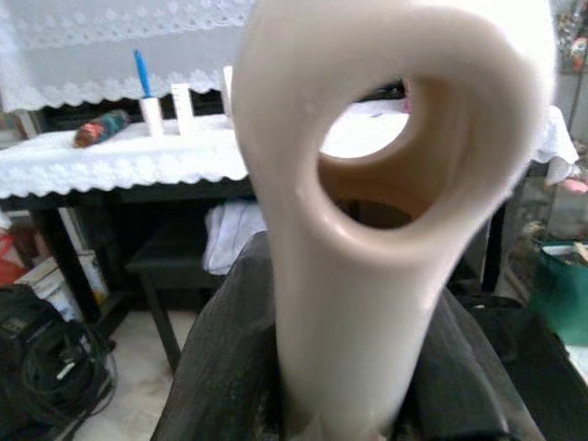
* **sensor-to-surface at (567, 271) distance:** 1.069 m
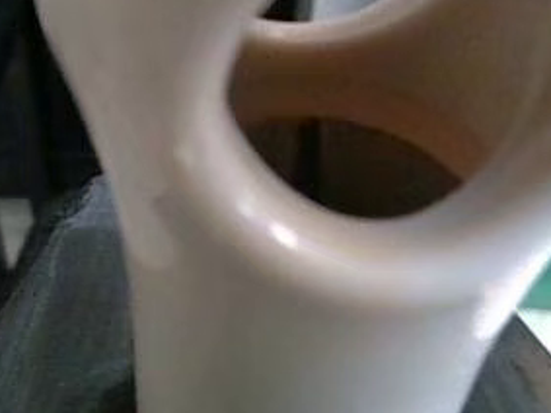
* **sensor-to-surface at (534, 205) distance:** 0.063 m
